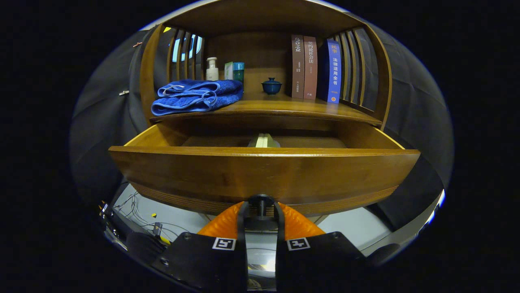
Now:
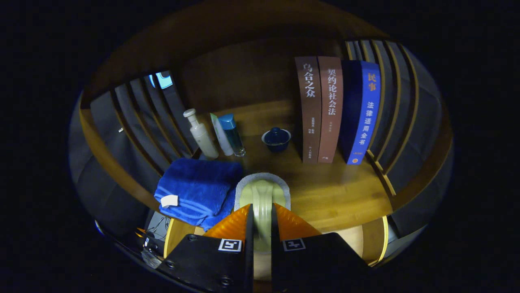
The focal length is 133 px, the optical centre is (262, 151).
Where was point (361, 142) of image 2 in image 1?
[335, 83]
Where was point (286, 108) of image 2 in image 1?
[279, 73]
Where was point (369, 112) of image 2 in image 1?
[335, 63]
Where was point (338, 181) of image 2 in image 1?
[322, 104]
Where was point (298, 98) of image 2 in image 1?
[289, 68]
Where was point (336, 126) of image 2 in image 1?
[314, 70]
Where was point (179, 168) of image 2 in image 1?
[192, 83]
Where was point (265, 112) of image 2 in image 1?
[263, 75]
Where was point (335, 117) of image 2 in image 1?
[313, 65]
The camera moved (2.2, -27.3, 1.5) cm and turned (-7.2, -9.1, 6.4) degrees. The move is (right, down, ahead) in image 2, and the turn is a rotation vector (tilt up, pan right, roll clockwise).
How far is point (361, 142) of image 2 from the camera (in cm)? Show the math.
Match in image 1: (335, 83)
Lens distortion: too large to triangulate
Depth ~ 22.2 cm
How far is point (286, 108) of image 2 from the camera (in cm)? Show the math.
Match in image 1: (279, 73)
Lens distortion: too large to triangulate
Depth ~ 37.2 cm
